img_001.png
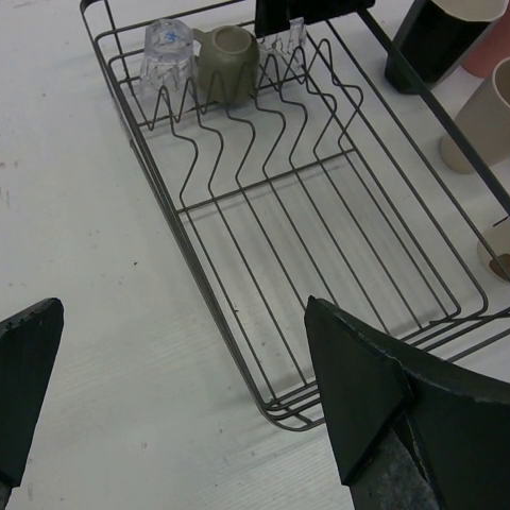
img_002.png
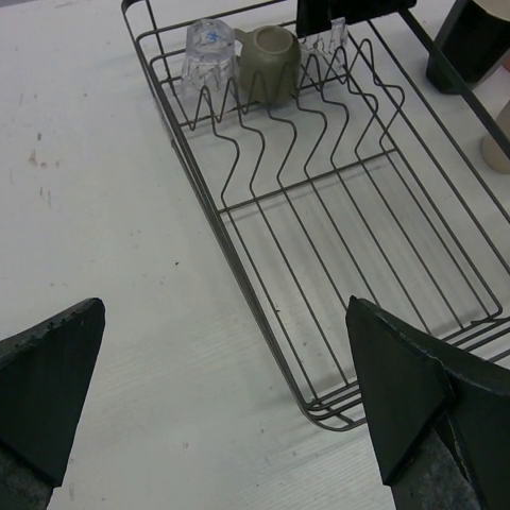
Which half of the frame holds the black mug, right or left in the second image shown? right
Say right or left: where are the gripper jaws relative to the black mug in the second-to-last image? left
